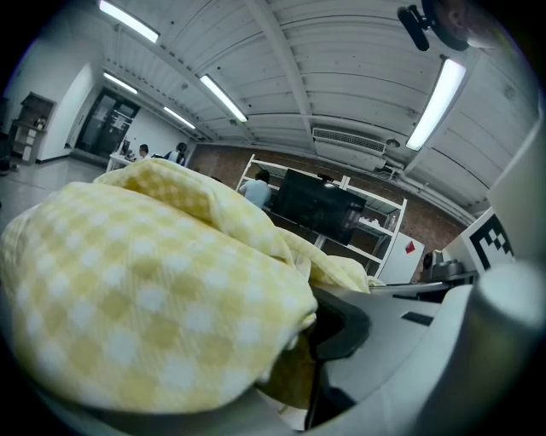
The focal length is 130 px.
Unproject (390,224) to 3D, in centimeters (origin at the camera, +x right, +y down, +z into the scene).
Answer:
(163.3, 11.1, 146.2)

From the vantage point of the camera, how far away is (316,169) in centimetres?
267.1

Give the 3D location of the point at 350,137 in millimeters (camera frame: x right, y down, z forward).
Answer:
(1228, -1294, 1730)

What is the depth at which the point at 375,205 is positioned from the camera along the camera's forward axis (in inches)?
73.14

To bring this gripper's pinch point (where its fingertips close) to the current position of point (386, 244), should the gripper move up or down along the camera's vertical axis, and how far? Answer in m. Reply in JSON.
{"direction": "down", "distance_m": 0.378}

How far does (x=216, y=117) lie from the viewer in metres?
3.100

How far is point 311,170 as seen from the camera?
2705 millimetres

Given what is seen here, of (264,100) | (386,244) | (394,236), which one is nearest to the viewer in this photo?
(394,236)

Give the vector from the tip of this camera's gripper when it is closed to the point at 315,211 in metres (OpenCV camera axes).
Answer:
(0.545, -0.122, 1.604)

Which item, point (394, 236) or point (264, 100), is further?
point (264, 100)

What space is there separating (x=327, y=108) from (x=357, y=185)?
1518mm

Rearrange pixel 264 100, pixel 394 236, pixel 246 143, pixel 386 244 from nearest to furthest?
1. pixel 394 236
2. pixel 386 244
3. pixel 264 100
4. pixel 246 143

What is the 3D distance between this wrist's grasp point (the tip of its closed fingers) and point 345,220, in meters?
1.761

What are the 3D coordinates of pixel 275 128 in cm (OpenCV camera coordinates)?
(0.9, -215.0, 276.2)

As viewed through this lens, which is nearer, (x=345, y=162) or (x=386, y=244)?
(x=386, y=244)

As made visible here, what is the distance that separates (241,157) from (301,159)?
6.179 feet

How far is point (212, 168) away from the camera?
13.713 feet

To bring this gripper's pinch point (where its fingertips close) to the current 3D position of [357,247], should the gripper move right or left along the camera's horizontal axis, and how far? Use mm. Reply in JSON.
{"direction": "right", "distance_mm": 1489}

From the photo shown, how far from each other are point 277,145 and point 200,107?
254.6 cm

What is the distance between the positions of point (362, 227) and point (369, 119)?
69.02 inches

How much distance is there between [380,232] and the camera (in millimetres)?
1589

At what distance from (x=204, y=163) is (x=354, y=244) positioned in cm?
549.7

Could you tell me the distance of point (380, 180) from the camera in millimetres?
2091

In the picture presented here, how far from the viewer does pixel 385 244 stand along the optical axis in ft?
5.381

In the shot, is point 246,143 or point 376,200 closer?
point 376,200

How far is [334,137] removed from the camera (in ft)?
6.137

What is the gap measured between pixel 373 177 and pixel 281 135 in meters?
2.378
